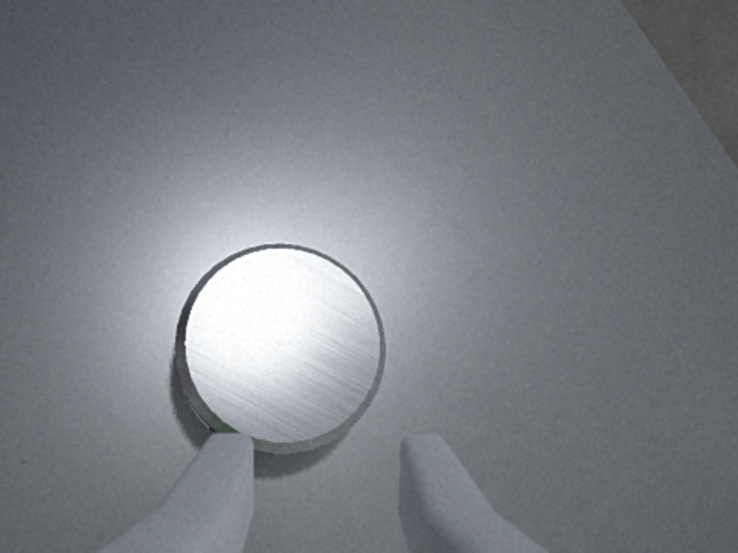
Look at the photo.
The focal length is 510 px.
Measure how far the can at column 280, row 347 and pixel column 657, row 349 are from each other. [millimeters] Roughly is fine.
About 221 mm
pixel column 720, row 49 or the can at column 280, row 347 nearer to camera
The can at column 280, row 347
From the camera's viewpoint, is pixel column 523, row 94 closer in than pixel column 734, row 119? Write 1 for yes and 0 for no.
1
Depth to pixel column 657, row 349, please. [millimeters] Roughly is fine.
About 297 mm
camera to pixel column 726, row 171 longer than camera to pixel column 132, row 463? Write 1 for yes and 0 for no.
1
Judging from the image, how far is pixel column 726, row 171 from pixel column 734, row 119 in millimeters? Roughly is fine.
About 196 mm
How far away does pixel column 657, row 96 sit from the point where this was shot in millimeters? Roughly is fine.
About 369 mm
